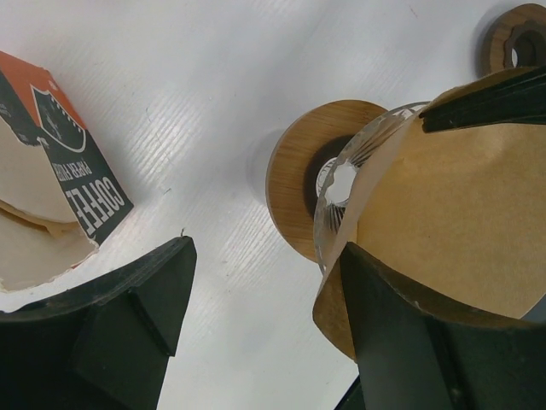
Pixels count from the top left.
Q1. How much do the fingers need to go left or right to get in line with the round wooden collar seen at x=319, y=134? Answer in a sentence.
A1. Laterally, the round wooden collar seen at x=319, y=134 lies away from the gripper tips by 0.028 m to the right.

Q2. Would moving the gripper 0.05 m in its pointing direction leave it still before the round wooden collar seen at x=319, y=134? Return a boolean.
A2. true

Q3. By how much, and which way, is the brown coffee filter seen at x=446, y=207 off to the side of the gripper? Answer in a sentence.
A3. Seen from the wrist camera, the brown coffee filter seen at x=446, y=207 is offset from the fingertips by 0.079 m to the right.

